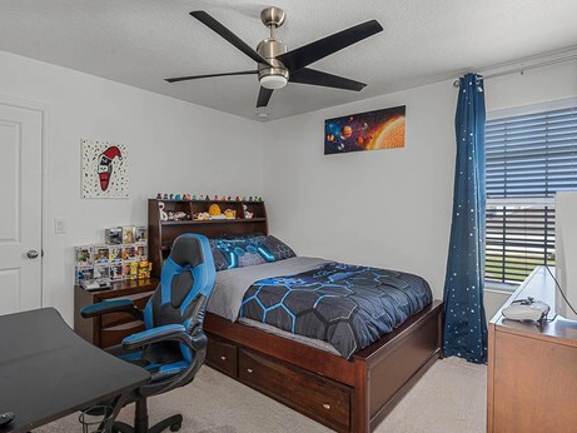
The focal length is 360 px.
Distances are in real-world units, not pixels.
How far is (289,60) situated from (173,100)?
2.19 m

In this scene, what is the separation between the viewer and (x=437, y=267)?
3.51 meters

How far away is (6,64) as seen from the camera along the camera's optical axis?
271 centimetres

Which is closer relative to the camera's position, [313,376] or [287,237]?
[313,376]

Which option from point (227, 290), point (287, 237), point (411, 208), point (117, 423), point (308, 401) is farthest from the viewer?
point (287, 237)

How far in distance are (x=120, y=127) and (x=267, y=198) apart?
2126 mm

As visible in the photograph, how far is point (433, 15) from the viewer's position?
227 cm

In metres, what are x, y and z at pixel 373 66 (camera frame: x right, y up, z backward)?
(0.72, 1.28, -3.07)

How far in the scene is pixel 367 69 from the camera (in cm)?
312

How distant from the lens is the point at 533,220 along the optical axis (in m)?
3.11

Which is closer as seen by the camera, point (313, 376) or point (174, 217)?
point (313, 376)

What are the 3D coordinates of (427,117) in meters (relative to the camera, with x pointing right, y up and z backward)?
(1.35, 0.97, -3.54)

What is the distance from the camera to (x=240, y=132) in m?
4.70

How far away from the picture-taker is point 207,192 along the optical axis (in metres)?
4.29

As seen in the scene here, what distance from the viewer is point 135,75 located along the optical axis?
3.22m

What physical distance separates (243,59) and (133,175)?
164 cm

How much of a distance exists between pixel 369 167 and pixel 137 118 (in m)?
2.51

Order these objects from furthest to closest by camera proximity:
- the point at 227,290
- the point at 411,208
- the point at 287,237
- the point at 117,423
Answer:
the point at 287,237
the point at 411,208
the point at 227,290
the point at 117,423

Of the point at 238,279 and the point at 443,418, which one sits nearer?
the point at 443,418

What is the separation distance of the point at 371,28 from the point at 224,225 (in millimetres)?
3008

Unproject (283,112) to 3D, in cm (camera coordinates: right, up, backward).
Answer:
(-8, 132, -448)

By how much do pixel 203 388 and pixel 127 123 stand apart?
2571mm

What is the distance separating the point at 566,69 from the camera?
2863 mm
